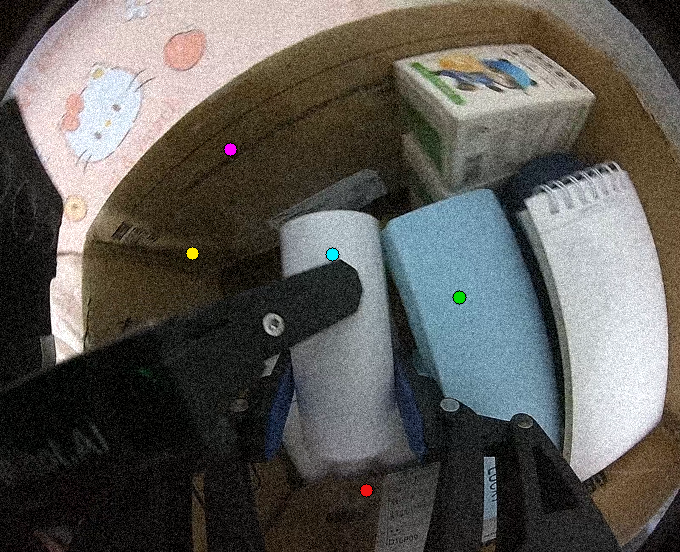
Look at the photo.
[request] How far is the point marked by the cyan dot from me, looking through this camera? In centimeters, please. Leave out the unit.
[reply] 9.5
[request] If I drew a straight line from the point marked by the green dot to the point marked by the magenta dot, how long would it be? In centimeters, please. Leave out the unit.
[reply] 11.9
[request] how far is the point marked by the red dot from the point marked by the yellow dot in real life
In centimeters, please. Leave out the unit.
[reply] 22.9
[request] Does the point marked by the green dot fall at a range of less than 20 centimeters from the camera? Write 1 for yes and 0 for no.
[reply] 1
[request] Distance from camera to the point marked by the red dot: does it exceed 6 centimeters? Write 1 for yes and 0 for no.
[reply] 1
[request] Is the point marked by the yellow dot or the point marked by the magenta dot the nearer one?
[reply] point marked by the magenta dot
